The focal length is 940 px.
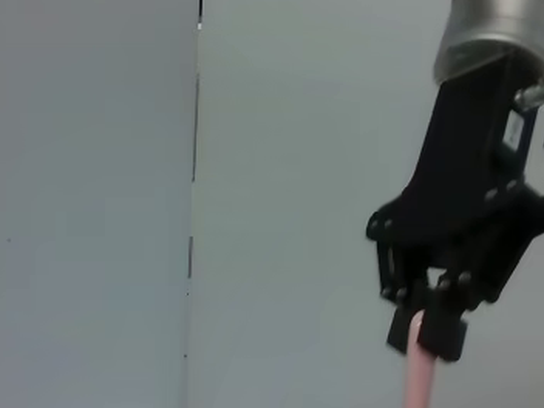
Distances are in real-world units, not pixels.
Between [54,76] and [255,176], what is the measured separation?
292 mm

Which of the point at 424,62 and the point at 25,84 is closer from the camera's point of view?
the point at 25,84

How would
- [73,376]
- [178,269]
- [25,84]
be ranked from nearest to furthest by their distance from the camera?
[25,84] < [73,376] < [178,269]

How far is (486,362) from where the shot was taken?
2.990 feet

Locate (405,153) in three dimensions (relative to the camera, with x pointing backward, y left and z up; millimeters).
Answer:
(-932, -130, 49)

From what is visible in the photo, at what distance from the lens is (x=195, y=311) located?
986 millimetres

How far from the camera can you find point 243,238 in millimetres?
975

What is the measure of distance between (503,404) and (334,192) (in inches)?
9.96

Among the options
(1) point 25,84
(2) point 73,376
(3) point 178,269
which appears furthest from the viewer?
(3) point 178,269

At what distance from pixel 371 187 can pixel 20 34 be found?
0.395m

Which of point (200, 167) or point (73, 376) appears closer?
point (73, 376)

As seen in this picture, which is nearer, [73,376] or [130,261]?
[73,376]

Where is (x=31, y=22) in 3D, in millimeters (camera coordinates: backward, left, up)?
(-704, 183, 139)

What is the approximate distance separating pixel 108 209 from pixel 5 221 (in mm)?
151

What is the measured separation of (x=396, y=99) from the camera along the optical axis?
935 mm

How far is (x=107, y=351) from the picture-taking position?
82.8 centimetres

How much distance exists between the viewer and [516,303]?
2.971 feet

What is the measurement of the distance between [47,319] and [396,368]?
0.363m

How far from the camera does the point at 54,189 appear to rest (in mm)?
742

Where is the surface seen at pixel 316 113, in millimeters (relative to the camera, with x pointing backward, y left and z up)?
(-956, -44, 92)

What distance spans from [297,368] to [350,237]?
14.4 cm

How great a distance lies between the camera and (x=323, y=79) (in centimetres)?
95.4

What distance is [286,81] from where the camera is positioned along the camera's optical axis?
3.166 feet
